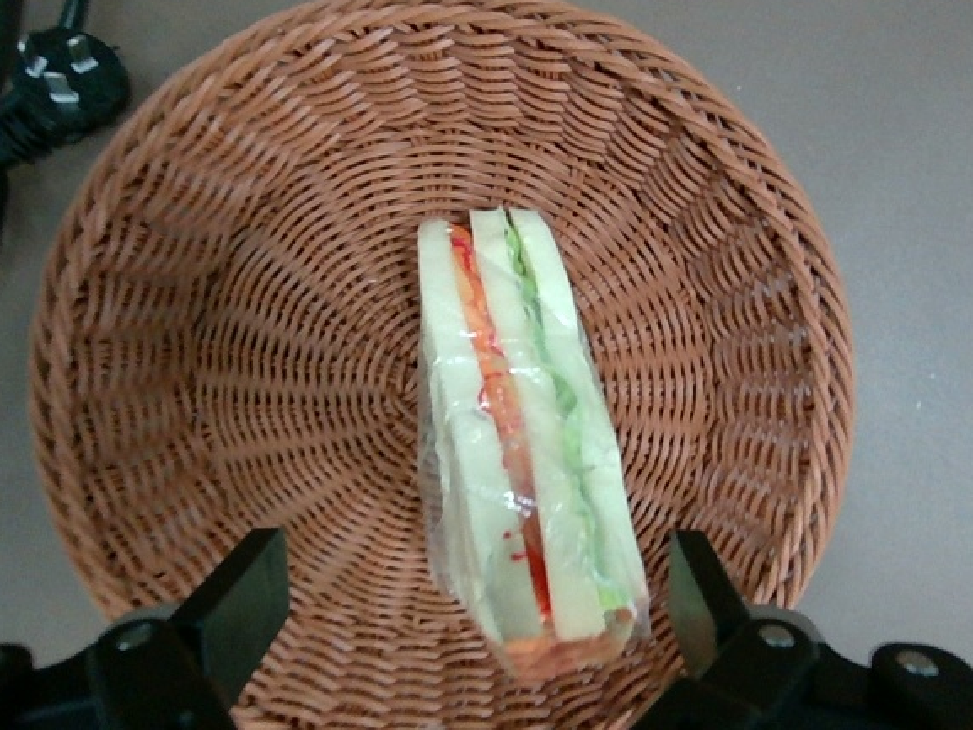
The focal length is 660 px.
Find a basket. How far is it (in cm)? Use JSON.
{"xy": [225, 311], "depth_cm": 26.9}
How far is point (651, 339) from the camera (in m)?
0.267
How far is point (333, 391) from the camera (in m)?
0.270
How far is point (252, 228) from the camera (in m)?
0.266
